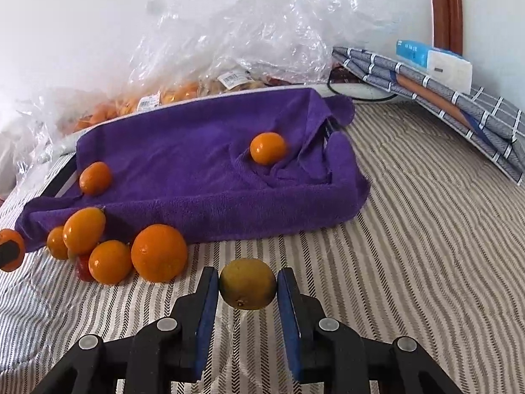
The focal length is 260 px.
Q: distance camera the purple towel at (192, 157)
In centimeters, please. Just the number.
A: 28.2
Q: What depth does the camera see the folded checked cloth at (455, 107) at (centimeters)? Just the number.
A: 21.4
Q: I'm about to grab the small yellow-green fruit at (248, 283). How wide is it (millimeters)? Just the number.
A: 25
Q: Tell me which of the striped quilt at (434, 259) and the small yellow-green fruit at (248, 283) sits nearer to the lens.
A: small yellow-green fruit
